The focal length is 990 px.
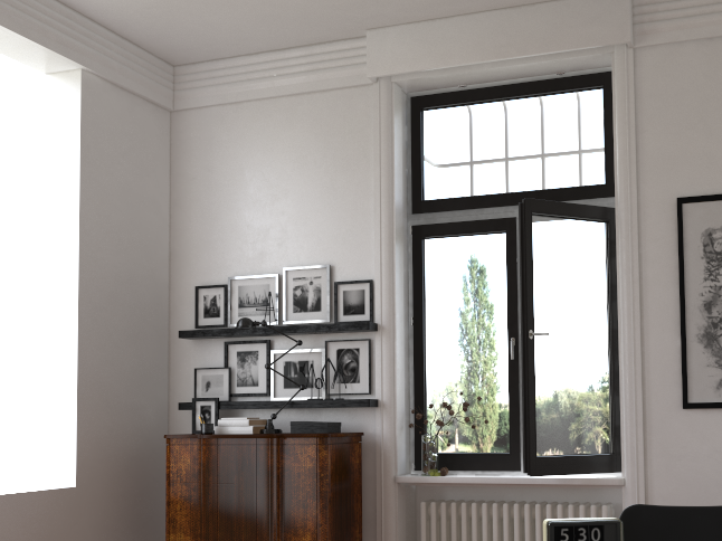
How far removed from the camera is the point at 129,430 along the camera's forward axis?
23.1 ft

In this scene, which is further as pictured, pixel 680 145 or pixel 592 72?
pixel 592 72

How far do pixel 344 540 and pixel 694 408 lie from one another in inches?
93.9

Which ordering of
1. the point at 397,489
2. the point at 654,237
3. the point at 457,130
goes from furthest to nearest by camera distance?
1. the point at 457,130
2. the point at 397,489
3. the point at 654,237

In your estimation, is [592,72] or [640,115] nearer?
[640,115]

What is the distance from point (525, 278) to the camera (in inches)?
244

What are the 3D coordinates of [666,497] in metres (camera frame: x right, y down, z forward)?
(1.89, 1.40, 5.93)

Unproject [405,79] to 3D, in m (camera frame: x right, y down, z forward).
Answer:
(0.31, -1.33, 7.05)

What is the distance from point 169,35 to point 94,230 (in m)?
1.49

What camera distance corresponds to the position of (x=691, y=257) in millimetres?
6067

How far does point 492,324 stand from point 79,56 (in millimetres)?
3281

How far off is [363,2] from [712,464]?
3.68 metres

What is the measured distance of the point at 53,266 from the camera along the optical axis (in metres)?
6.79

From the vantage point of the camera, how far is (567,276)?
6.34 m

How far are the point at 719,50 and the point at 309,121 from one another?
2.86 meters

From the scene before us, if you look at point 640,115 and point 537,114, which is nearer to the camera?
point 640,115

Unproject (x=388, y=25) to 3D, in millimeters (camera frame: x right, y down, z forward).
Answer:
(195, -1680, 6974)

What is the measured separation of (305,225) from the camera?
721 centimetres

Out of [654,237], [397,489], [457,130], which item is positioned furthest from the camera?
[457,130]

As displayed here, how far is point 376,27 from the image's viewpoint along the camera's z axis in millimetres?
7017

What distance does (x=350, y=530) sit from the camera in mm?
6464

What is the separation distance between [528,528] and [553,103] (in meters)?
2.90

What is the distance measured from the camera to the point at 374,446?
22.2 ft
